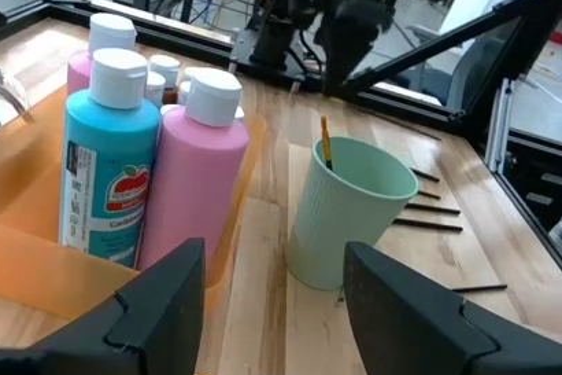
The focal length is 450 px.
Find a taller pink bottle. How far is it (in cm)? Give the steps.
Location: (200, 165)
Opposite edges: (155, 165), (237, 180)
Size in pixels = sqrt((237 - 155)^2 + (180 - 165)^2) = 83 px
Actual size ≈ 4.6 cm
Distance = focal length * actual size / size in pixels = 450 * 4.6 / 83 = 24.9 cm
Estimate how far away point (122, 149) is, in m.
0.226
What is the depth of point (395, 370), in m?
0.080
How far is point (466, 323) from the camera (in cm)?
6.6
